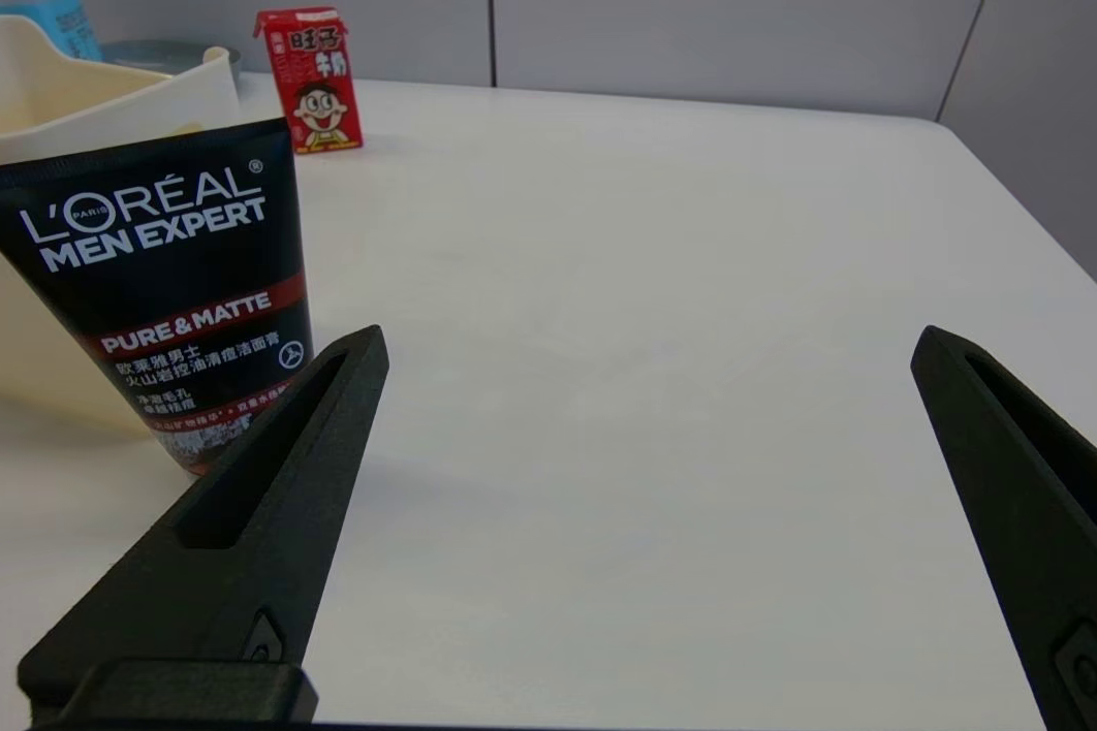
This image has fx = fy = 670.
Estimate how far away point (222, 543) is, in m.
0.09
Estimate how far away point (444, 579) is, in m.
0.26
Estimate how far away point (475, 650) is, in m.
0.24
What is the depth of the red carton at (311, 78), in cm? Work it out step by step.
True size ≈ 5.6 cm
Edges: (275, 84), (349, 73)
Size in the image = √((349 - 275)² + (84 - 73)²) = 75 px
Depth = focal length × true size / size in the image = 670 × 5.6 / 75 = 50.0 cm
